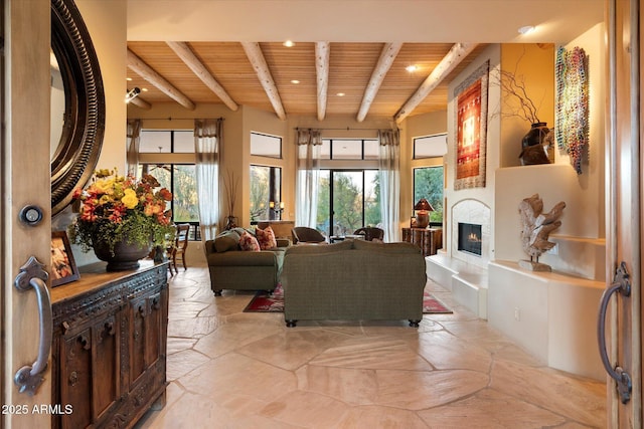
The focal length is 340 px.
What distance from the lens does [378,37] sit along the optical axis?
358cm

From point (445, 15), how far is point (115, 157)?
3040mm

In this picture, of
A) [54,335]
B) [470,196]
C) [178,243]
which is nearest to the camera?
[54,335]

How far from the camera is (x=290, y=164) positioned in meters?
9.20

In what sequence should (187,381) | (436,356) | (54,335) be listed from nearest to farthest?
(54,335) → (187,381) → (436,356)

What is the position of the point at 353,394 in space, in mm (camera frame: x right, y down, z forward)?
(224, 1272, 2430)

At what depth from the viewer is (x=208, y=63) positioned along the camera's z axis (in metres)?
5.59

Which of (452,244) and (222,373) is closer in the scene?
(222,373)

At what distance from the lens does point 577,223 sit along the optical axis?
3.53 metres

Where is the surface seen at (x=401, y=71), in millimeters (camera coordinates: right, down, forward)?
(1398, -2496, 6012)

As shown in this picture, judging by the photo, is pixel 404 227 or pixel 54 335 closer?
pixel 54 335

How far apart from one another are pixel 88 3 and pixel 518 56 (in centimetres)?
498

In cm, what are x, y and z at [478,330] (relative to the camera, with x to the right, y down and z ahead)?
(169, 125, 372)

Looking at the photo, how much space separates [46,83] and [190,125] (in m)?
7.86

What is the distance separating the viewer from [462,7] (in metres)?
3.02

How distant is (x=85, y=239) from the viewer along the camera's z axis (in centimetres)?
184

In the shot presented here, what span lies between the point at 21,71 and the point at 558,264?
4214 millimetres

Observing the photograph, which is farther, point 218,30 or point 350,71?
point 350,71

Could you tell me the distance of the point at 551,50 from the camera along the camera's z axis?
473 centimetres

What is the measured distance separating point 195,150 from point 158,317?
662 cm

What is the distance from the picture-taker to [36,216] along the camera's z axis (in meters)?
0.90

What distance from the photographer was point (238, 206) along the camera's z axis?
8164 mm

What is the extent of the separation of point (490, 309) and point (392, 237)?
524cm
